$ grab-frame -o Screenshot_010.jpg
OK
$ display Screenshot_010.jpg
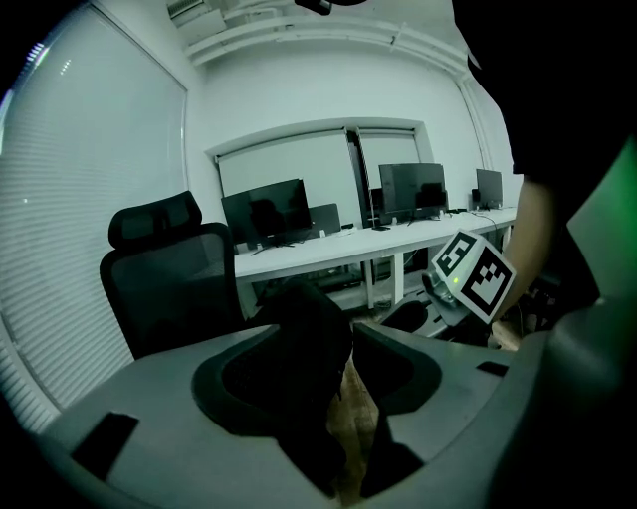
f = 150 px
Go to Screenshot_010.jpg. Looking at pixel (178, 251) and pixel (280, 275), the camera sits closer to pixel (178, 251).
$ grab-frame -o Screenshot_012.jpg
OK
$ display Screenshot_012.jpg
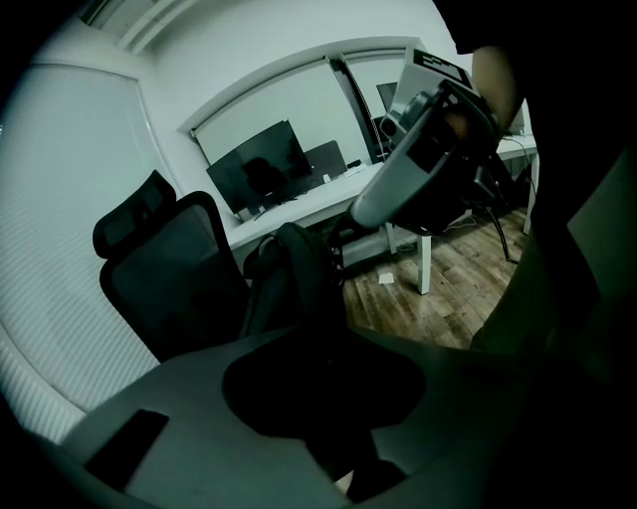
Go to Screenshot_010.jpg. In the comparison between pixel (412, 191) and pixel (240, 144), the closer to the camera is pixel (412, 191).
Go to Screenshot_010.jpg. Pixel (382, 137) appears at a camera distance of 1.4 metres.
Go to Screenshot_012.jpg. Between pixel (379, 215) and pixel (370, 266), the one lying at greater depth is pixel (370, 266).
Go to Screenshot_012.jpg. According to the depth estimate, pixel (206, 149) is 1.1 metres from the camera.
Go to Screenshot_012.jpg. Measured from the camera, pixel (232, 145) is 1.1 metres away.
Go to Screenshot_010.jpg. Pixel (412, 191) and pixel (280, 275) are 1.2 metres apart.
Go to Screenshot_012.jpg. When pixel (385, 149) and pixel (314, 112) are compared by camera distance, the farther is pixel (385, 149).
